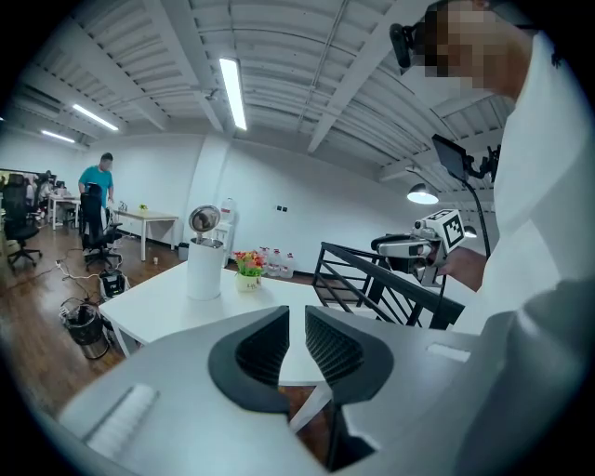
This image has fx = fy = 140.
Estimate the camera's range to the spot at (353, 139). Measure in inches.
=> 92.4 in.
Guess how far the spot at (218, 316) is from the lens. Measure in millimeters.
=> 404 mm.
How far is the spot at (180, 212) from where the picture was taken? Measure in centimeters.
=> 251.8 cm.
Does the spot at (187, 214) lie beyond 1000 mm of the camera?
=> Yes.
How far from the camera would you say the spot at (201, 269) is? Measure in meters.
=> 0.435 m.
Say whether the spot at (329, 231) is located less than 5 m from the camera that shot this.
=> Yes.
